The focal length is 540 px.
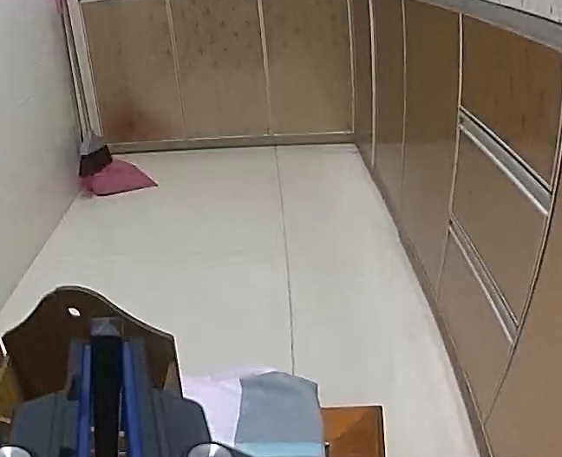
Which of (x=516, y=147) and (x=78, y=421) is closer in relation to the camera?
(x=78, y=421)

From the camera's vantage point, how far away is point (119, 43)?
2.117 metres

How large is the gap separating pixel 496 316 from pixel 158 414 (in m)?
0.941

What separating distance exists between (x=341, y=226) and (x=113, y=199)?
2.848 ft

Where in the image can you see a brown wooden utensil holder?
(60, 329)

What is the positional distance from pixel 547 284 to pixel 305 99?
66.64 inches

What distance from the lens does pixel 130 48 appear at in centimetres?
212.9

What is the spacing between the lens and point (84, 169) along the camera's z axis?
196.2 cm

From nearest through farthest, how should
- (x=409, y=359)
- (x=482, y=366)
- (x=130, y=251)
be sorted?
1. (x=482, y=366)
2. (x=409, y=359)
3. (x=130, y=251)

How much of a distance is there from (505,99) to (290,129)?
61.00 inches

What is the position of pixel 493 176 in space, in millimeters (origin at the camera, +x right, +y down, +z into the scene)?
(399, -90, 926)

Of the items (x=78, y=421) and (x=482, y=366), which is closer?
(x=78, y=421)

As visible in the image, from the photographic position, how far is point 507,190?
0.871 metres

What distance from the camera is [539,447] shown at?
706 millimetres

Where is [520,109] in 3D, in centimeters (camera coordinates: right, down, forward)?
(40.2, -18.1, 79.3)

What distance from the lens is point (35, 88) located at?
1578 millimetres

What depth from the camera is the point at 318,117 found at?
2.314 m

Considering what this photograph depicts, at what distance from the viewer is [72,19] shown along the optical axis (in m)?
1.883
